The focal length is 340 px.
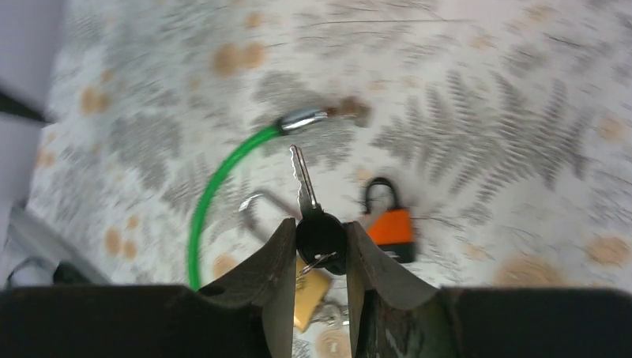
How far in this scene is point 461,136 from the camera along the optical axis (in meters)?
0.27

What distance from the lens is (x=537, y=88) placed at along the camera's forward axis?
0.795ft

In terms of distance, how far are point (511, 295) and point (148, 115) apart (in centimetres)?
49.4

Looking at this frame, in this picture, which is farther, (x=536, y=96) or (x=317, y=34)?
(x=317, y=34)

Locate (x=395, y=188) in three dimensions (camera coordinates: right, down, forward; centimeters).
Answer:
(6.6, 0.8, 28.4)

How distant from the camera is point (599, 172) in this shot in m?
0.22

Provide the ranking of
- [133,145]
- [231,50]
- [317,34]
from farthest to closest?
[133,145] → [231,50] → [317,34]

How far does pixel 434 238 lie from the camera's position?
0.27 metres

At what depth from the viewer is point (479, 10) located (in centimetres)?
26.4

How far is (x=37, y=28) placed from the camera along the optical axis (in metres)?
0.58

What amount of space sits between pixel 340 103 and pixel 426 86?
7.9cm

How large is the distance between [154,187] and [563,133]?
1.437 ft

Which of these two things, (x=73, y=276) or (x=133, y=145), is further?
(x=73, y=276)

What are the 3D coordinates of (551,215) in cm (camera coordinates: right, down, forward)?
(16.7, 2.6, 23.5)

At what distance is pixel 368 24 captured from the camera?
0.31 meters

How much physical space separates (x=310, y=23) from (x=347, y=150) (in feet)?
0.44

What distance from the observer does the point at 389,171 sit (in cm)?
29.3
